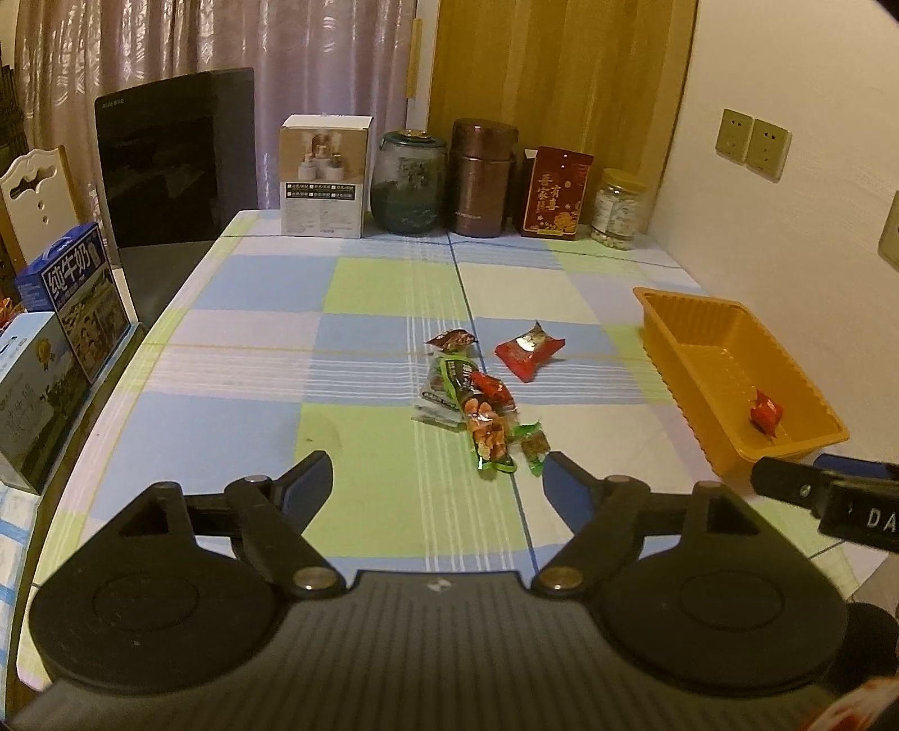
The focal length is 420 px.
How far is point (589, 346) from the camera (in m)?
0.482
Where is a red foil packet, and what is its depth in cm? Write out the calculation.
Location: (532, 348)
Opposite edges: (509, 368), (544, 330)
Apparent size = sqrt((544 - 509)**2 + (368 - 330)**2) = 52 px
Real size ~ 5.5 cm
Distance = focal length * real size / apparent size = 420 * 5.5 / 52 = 44.4 cm
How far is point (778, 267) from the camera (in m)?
0.477
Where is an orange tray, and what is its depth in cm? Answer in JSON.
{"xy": [709, 348], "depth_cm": 50.6}
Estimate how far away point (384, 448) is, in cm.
34.2
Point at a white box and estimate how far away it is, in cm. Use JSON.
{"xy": [323, 156], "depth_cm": 55.9}
